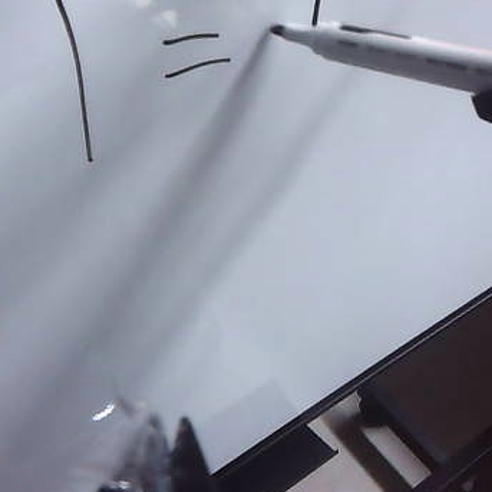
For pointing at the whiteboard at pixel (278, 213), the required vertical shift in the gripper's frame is down.
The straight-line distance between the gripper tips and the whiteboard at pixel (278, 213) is 10 inches.
